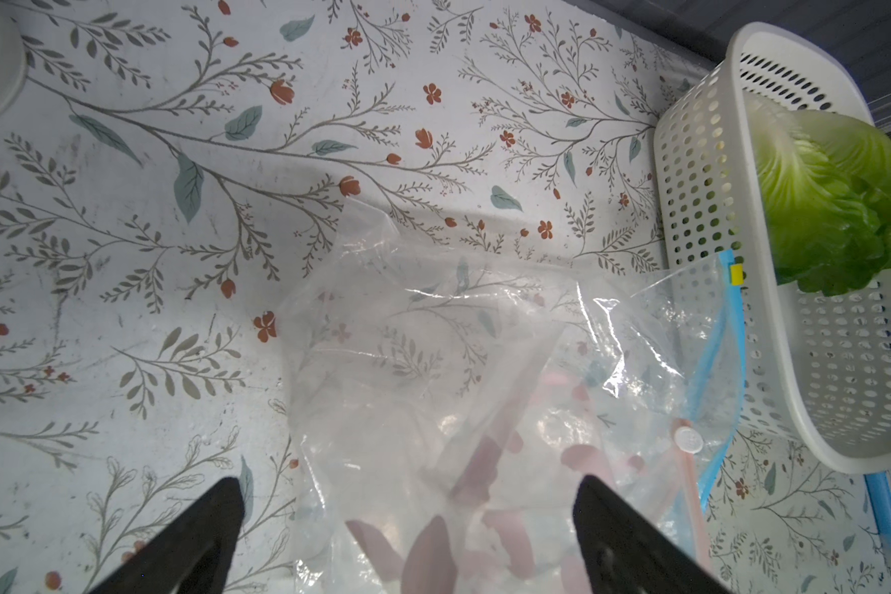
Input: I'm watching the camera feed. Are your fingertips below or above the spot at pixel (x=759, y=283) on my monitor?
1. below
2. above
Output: 1. below
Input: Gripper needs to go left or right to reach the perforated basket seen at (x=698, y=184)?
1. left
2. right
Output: 2. right
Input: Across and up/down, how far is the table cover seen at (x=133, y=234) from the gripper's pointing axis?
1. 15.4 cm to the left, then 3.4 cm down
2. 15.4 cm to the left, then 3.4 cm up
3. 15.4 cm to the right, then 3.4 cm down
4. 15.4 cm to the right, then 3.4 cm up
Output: 2. 15.4 cm to the left, then 3.4 cm up
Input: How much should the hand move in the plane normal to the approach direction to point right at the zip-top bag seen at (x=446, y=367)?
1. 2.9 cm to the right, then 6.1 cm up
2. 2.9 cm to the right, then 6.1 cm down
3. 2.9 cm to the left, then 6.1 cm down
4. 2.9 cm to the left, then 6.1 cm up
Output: 2. 2.9 cm to the right, then 6.1 cm down
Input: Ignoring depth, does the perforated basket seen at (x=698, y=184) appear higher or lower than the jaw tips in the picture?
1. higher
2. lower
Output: 1. higher
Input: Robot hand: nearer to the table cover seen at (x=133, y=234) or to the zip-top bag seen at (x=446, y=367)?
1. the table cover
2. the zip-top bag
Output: 2. the zip-top bag
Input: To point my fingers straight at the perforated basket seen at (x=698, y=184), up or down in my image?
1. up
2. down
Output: 1. up
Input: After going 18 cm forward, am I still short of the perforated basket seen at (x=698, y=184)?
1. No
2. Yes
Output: 2. Yes
